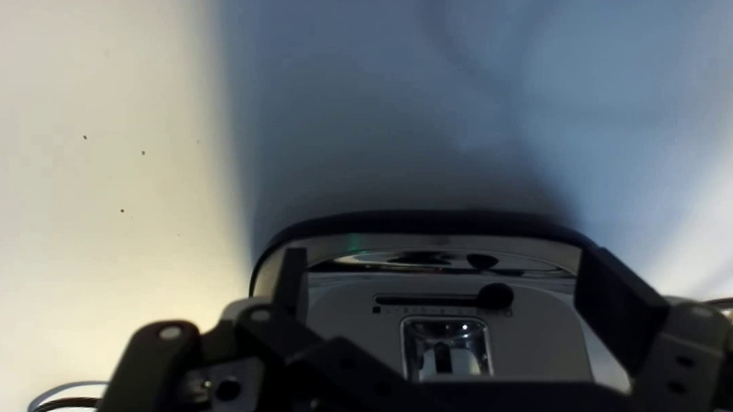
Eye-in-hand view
Query: If I'm looking through this camera, how far away is the small round black knob located at 495,296?
Result: 19.9 cm
Query: What's the camera depth reading for the point at 22,344?
Result: 32.3 cm
Query: Can you estimate how far the point at 520,127 is from the small round black knob located at 495,296?
Result: 7.1 cm
Query: Which is more close to camera, the point at 680,295 or the point at 520,127?
Result: The point at 520,127
Query: how far away is the point at 22,344 from the point at 315,326
Result: 25.1 cm
Query: If I'm looking through this camera, how far away is the point at 136,174?
Result: 23.1 cm
Query: Which one is closer up, the point at 507,262 or the point at 50,312?
Result: The point at 507,262
Query: I'm wondering how far the point at 507,262 is from the point at 50,312.
Result: 27.1 cm
